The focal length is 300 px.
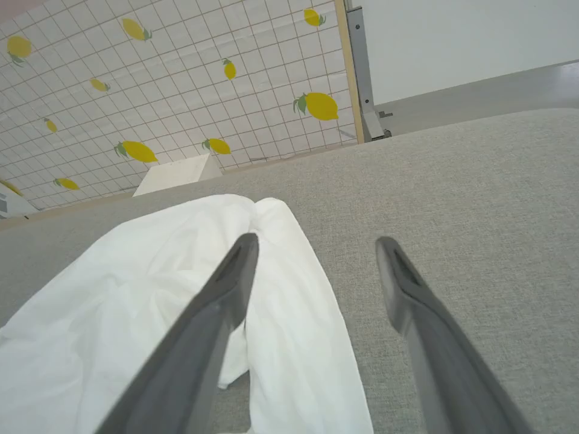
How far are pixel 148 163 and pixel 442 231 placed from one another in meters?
0.966

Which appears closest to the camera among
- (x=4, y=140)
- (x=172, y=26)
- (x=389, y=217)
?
(x=389, y=217)

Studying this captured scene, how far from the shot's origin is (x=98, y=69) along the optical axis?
0.777 m

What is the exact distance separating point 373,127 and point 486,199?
69.5 centimetres

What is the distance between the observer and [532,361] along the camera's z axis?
16.8 cm

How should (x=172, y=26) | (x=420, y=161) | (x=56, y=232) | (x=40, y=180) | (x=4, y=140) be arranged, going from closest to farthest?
(x=420, y=161) < (x=56, y=232) < (x=172, y=26) < (x=4, y=140) < (x=40, y=180)

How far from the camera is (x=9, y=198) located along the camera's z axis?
1142 millimetres

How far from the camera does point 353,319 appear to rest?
21.1 cm

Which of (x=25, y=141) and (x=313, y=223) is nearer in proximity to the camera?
(x=313, y=223)

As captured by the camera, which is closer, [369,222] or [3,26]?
[369,222]

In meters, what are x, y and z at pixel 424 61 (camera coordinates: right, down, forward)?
(0.412, -0.477, 0.877)

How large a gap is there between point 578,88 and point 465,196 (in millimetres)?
1051

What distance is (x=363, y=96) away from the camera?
0.927m

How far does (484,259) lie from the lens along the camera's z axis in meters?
0.217

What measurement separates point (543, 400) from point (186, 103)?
2.957 feet

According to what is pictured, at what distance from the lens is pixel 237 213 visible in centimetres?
28.5

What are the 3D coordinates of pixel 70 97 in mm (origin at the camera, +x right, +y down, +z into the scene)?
(-608, -331, 838)

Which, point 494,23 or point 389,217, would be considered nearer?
point 389,217

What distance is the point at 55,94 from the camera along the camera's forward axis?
0.831 m

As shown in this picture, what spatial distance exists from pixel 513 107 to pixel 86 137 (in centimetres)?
132.5

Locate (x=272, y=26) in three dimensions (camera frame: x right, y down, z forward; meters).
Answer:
(-0.038, -0.441, 0.682)

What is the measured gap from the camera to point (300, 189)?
340 millimetres

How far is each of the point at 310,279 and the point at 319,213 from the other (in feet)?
0.275
